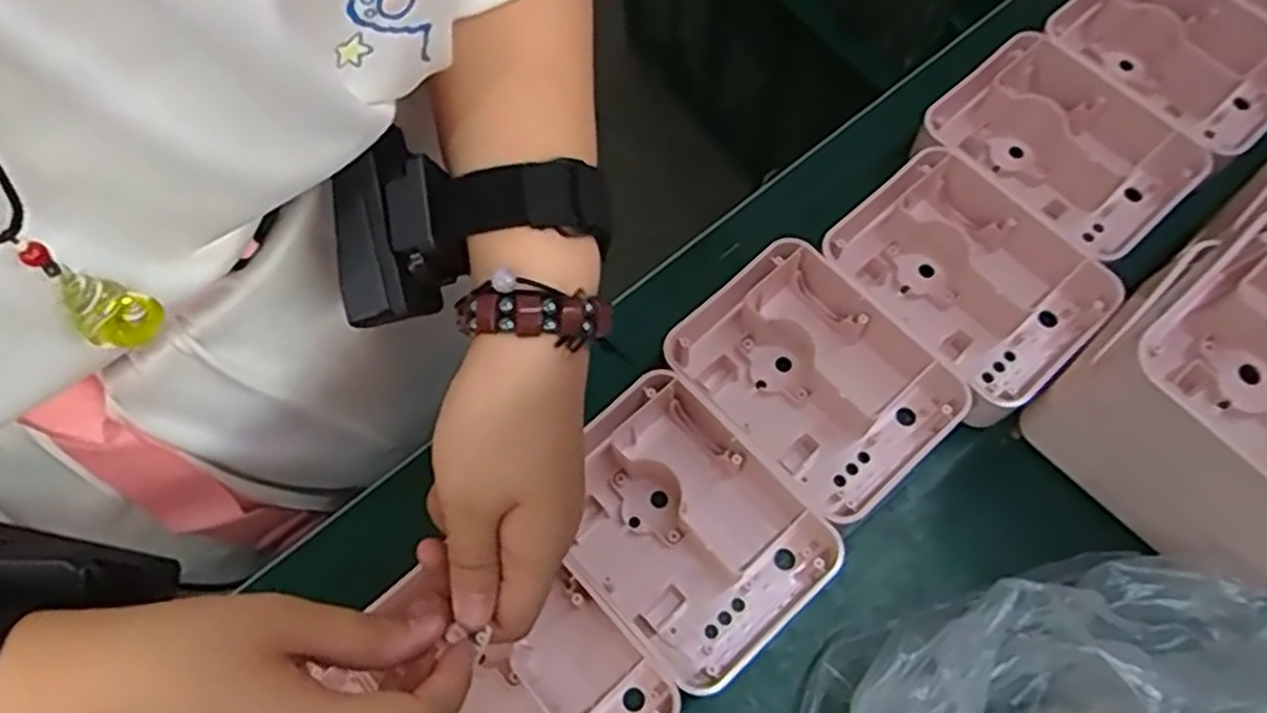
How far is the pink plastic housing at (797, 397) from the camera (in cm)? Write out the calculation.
Opposite edges: (726, 284), (913, 468)
Actual span ≈ 13.4 cm
Span in the image = √((913 - 726)² + (468 - 284)²) = 262 px
Focal length ≈ 810 px
Distance = focal length · actual span / span in the image = 810 · 13.4 / 262 = 41.4 cm
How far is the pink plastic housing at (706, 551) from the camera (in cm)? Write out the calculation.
Opposite edges: (589, 424), (790, 621)
Actual span ≈ 13.6 cm
Span in the image = √((790 - 589)² + (621 - 424)²) = 281 px
Distance = focal length · actual span / span in the image = 810 · 13.6 / 281 = 39.2 cm
